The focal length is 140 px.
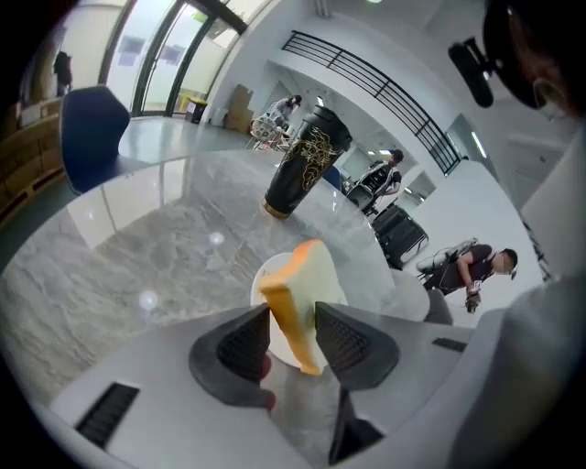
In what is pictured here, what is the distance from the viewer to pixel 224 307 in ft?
0.387

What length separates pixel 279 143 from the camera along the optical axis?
2.159 m

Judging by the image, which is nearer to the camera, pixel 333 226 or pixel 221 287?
pixel 221 287

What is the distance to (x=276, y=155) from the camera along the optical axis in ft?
2.020

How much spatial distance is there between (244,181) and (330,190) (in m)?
0.529

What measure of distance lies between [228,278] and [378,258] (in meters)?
0.490

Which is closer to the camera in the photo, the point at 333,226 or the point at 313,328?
the point at 313,328

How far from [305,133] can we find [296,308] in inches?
8.95

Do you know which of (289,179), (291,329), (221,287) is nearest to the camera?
(291,329)

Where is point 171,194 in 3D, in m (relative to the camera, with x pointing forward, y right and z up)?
(0.159, -0.177, 0.059)

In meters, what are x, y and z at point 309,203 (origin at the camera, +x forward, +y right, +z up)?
(0.408, 0.047, 0.094)

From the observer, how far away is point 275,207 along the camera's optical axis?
0.851ft

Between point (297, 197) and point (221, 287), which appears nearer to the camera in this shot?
point (221, 287)

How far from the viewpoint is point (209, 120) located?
8.348 ft

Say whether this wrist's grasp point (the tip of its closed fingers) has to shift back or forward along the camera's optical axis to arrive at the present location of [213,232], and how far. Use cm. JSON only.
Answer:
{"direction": "forward", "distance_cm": 5.6}

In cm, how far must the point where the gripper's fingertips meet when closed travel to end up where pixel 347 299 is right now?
15.8

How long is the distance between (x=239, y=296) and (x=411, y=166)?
4867mm

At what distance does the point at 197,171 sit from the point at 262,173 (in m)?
0.186

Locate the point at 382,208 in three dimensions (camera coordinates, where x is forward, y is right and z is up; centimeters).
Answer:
(345.3, 248.4, 74.4)

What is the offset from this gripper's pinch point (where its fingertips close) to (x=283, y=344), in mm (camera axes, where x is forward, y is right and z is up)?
(6, -18, -56)

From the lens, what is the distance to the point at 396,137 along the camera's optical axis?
2.584 meters

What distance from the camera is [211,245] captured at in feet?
0.501

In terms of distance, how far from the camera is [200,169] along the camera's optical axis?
0.231 metres

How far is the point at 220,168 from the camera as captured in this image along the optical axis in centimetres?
27.1

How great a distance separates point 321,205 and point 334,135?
303 millimetres

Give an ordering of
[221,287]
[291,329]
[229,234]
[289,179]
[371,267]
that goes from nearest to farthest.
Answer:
[291,329], [221,287], [229,234], [289,179], [371,267]

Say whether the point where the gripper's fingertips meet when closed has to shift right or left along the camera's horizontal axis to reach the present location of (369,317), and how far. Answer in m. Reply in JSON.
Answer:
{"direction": "right", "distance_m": 0.037}
